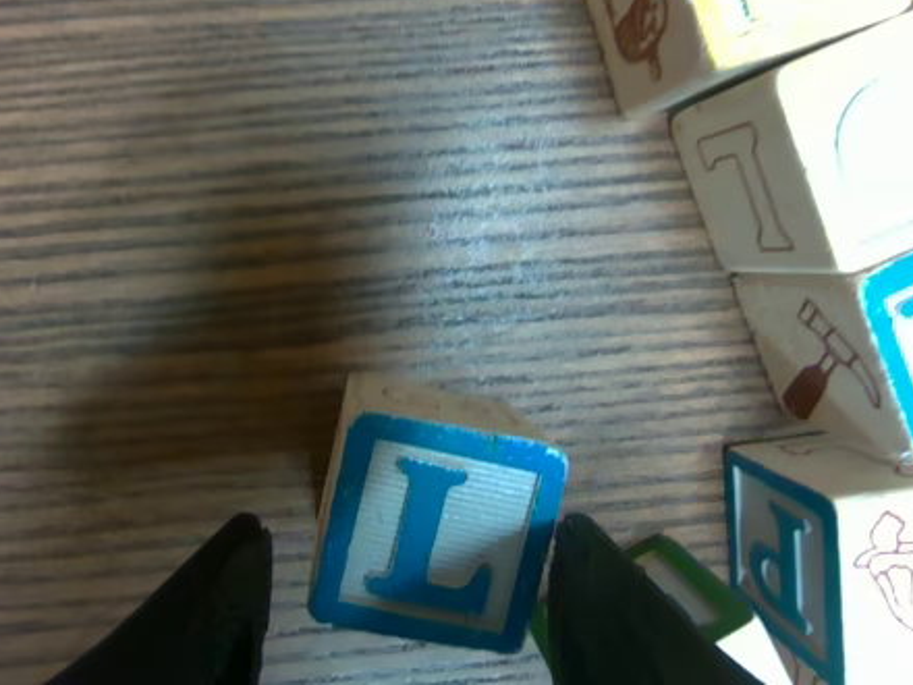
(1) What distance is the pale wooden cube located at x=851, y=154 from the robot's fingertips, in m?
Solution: approx. 0.082 meters
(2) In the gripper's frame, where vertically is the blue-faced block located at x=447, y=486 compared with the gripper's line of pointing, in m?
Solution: up 0.014 meters
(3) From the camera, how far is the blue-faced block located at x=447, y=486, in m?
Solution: approx. 0.087 meters
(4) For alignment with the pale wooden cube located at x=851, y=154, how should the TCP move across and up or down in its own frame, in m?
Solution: right 0.060 meters / up 0.052 meters
